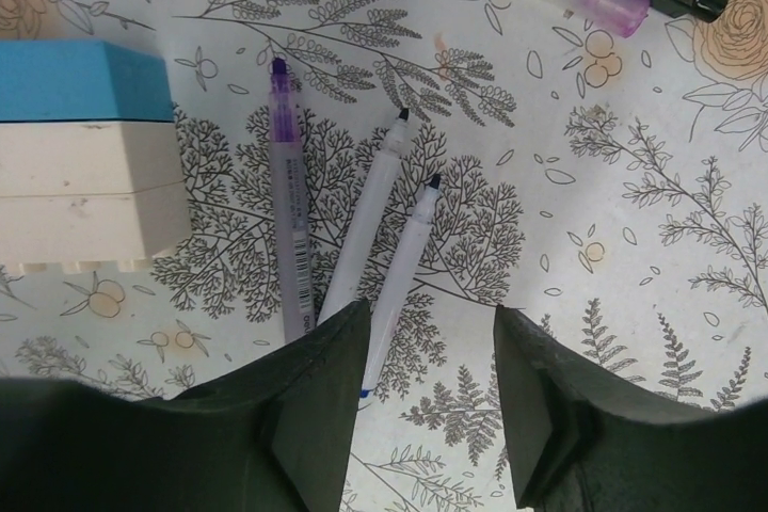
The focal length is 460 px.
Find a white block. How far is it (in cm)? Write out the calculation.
Location: (91, 157)
Edges: (80, 121), (81, 194)
Apparent size = √((81 − 80)² + (194 − 121)²) = 73 px
True size ≈ 1.9 cm
Distance = focal length × true size ÷ apparent size = 460 × 1.9 ÷ 73 = 12.0 cm
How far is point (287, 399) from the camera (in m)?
0.08
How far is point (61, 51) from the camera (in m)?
0.12
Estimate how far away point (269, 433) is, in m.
0.07
